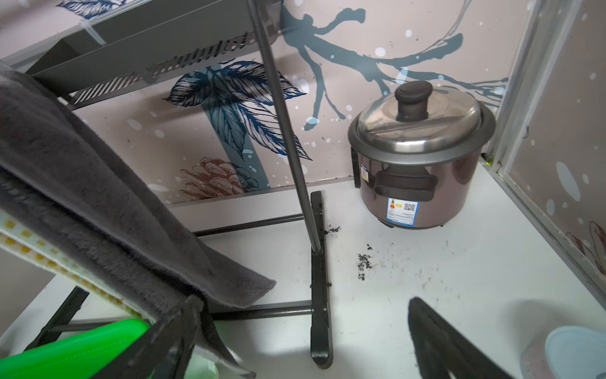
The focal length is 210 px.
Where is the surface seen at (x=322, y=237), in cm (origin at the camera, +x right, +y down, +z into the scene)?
(4.2, 9.4, 42.8)

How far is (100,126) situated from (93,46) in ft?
0.799

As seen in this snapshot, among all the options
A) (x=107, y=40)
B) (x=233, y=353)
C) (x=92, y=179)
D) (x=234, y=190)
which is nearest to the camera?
(x=92, y=179)

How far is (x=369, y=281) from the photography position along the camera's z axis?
361 millimetres

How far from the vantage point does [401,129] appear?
0.311 meters

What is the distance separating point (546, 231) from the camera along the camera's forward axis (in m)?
0.355

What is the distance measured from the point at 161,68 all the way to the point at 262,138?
0.883 ft

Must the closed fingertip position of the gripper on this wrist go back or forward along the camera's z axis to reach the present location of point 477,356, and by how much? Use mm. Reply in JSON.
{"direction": "back", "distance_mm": 31}

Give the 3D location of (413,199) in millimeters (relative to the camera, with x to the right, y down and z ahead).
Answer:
(160, 17, 302)

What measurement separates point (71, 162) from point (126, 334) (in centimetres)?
26.3

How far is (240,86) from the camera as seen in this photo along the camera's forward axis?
0.476 m

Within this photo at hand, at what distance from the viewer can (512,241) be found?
346 millimetres

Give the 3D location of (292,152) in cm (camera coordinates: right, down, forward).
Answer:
(-1.1, -4.0, 25.9)

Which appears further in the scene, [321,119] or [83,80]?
[321,119]

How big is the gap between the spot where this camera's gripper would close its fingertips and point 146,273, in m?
0.187

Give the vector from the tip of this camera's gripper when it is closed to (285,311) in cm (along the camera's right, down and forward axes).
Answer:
(-2.7, 14.1, 25.5)

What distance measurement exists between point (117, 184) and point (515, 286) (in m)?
0.526

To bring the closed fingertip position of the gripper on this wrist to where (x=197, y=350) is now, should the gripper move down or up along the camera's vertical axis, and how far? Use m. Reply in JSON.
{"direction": "down", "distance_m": 0.113}

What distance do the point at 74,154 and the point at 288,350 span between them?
341mm

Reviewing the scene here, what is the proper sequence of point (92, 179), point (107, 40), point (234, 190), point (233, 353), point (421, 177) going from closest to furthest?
point (92, 179), point (421, 177), point (233, 353), point (107, 40), point (234, 190)

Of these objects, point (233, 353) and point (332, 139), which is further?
point (332, 139)

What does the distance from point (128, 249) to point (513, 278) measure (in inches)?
19.22

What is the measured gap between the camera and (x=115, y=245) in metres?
0.180

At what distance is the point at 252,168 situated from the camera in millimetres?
610

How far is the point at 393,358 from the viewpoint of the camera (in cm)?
28.5

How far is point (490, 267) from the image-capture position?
1.082 ft
